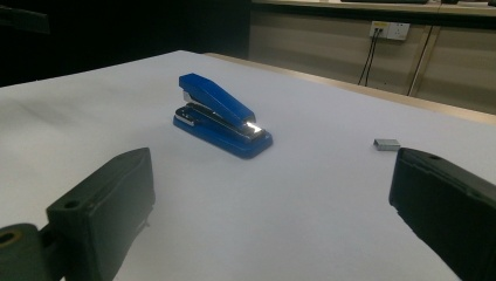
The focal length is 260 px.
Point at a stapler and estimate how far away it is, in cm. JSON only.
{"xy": [214, 117], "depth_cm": 29.8}
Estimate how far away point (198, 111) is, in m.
0.312
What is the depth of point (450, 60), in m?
1.203
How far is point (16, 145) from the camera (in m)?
0.290
